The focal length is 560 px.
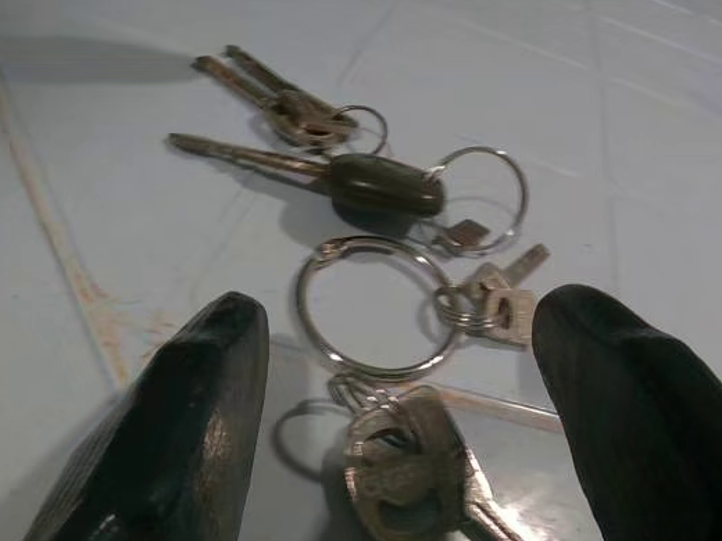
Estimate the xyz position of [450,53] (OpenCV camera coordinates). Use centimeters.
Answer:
(4.0, -9.6, 25.2)

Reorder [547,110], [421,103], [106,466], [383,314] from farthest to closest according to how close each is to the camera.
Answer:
[547,110] → [421,103] → [383,314] → [106,466]

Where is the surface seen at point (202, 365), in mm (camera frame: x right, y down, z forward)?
(-20, 12, 71)

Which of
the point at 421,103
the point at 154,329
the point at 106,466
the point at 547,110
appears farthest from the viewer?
the point at 547,110

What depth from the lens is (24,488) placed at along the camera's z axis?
3.80 inches

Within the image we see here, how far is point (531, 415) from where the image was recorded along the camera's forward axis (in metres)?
0.136

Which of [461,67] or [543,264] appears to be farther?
[461,67]

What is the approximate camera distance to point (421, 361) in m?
0.138

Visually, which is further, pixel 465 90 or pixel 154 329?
pixel 465 90

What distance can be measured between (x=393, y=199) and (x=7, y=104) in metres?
0.109

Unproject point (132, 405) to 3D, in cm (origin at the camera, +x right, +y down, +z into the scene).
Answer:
(-2.8, 1.6, 6.8)

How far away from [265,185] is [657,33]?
35.6cm

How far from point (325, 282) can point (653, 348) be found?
8.5cm

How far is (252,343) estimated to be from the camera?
89mm

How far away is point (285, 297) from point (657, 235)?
140 millimetres

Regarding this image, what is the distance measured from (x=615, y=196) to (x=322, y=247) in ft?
0.402

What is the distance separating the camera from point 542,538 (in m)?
0.115

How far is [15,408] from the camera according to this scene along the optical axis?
0.105 metres

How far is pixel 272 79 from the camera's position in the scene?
192mm

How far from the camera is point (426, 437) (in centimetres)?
11.3

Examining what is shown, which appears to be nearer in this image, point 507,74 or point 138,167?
point 138,167

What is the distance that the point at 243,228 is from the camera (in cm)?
14.8

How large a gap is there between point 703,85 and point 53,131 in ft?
1.175
